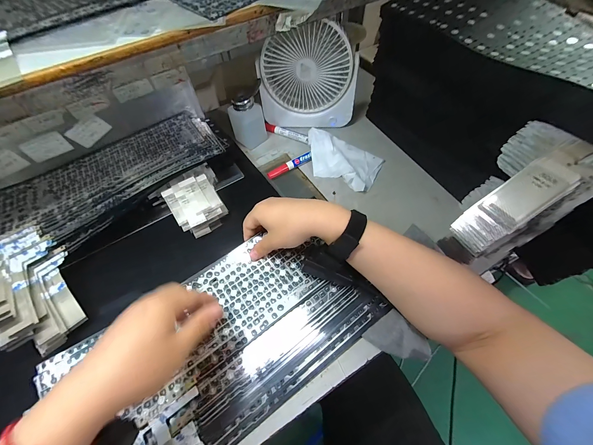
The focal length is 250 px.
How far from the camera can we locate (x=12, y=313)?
314 mm

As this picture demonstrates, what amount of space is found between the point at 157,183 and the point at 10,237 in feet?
0.73

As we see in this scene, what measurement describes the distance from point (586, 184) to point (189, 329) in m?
0.40

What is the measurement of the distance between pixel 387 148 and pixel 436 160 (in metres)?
0.10

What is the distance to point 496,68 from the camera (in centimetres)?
29.1

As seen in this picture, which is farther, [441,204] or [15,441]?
[441,204]

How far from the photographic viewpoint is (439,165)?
44.9 centimetres

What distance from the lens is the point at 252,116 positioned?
1.634 feet

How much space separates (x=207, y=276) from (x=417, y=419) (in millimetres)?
517

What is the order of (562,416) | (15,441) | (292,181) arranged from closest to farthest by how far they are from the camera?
(15,441) < (562,416) < (292,181)

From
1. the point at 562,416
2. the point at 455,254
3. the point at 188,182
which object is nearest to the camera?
the point at 562,416

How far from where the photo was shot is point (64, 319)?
33.8 centimetres

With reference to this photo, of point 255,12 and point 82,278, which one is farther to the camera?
point 82,278

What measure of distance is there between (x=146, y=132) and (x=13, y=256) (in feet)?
0.92

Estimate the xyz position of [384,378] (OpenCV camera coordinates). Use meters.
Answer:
(0.200, 0.355, 0.570)

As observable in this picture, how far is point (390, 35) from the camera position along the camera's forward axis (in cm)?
41.1

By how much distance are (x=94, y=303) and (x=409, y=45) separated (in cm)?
61.5

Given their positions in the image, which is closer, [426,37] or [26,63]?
[26,63]

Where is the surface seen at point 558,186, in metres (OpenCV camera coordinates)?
(0.253, -0.035, 0.242)

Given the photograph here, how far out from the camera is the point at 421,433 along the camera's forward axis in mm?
488

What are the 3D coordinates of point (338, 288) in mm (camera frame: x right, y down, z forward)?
(59, 92, 348)

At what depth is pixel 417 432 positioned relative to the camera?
0.49 meters

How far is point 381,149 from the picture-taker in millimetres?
523
